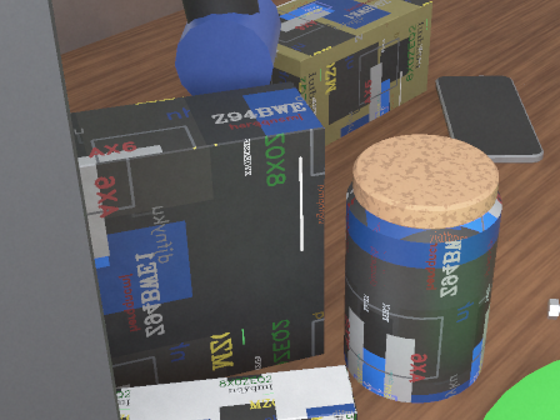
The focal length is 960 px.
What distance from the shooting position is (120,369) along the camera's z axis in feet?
1.907

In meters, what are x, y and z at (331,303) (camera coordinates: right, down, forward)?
(0.036, 0.065, 0.669)

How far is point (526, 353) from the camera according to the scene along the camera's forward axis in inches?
24.37

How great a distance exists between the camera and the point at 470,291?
538mm

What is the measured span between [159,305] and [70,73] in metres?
0.486

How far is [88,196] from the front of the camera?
0.513 meters

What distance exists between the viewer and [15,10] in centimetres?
22.4

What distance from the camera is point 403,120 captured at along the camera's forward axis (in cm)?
89.0

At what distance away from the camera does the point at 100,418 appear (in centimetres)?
29.6

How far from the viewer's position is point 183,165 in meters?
0.519

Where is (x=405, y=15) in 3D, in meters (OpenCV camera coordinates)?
(0.114, -0.177, 0.866)
